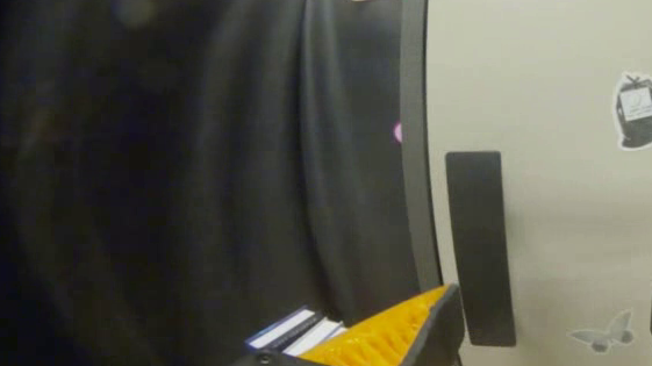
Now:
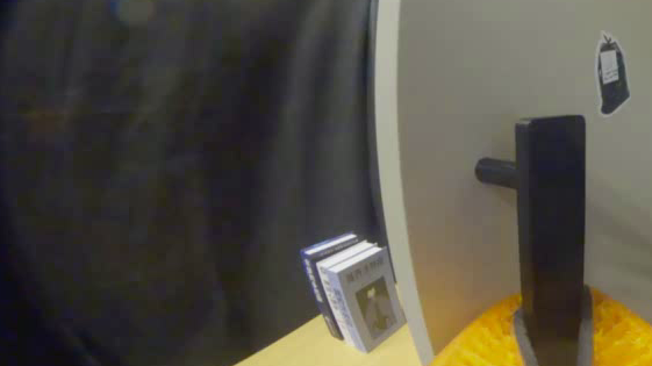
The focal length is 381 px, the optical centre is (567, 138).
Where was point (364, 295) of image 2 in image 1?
out of view
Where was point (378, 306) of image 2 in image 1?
out of view
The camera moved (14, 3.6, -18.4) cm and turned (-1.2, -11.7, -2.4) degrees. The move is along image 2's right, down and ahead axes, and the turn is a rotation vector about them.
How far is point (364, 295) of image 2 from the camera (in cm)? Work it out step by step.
Match in image 1: out of view, so can't triangulate
Depth by eye ≈ 60.3 cm
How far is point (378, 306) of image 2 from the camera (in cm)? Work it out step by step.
Match in image 1: out of view, so can't triangulate
Depth by eye ≈ 63.8 cm
